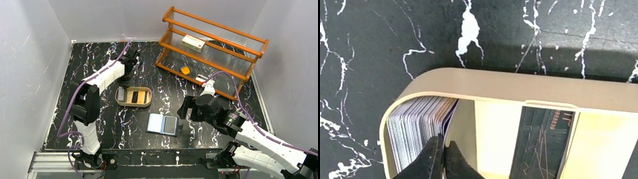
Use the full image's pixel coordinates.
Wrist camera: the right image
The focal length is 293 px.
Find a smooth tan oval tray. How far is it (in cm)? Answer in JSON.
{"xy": [512, 79], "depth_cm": 16.6}
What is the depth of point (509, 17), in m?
0.17
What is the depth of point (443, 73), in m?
0.17
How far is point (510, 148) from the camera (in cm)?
20.7
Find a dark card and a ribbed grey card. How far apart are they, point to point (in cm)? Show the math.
Dark card: pixel (542, 150), depth ≈ 19.8 cm
Ribbed grey card: pixel (416, 131), depth ≈ 14.9 cm
Difference in the image plane ≈ 8.2 cm
Depth difference = 19.8 - 14.9 = 4.9 cm
Straight-line distance = sqrt(difference in the image plane^2 + depth difference^2) = sqrt(8.2^2 + 4.9^2) = 9.6 cm
